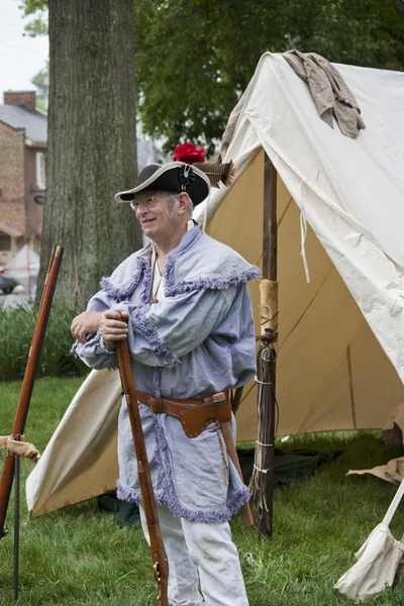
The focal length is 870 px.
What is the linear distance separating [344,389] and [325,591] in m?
2.55

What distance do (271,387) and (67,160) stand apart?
16.7ft

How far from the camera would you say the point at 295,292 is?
17.4 ft

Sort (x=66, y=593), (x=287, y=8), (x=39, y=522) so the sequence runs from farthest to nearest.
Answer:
(x=287, y=8) > (x=39, y=522) > (x=66, y=593)

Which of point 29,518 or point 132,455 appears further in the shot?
point 29,518

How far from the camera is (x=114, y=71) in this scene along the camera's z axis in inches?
338

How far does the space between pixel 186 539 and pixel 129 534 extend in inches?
52.0

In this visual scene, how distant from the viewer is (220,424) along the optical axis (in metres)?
3.08

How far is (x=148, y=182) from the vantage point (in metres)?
3.01

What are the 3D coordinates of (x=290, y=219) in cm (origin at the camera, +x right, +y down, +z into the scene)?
(51, -48, 504)

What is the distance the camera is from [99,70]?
28.0 ft

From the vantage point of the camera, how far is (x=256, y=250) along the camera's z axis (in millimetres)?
4984

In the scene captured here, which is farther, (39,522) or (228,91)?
(228,91)

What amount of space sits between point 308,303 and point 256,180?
1001 millimetres

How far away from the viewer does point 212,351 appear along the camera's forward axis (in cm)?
304

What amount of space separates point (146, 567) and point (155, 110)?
39.5ft

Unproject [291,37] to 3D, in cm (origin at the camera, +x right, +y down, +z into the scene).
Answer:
(131, -387, 1274)

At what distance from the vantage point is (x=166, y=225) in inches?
122

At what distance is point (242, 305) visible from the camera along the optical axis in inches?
123

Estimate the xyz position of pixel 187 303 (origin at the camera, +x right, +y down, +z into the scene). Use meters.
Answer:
(-0.05, 0.00, 2.91)

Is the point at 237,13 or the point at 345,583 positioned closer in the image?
the point at 345,583

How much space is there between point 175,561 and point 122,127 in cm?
614

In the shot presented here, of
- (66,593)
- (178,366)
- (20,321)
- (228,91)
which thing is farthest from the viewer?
(228,91)
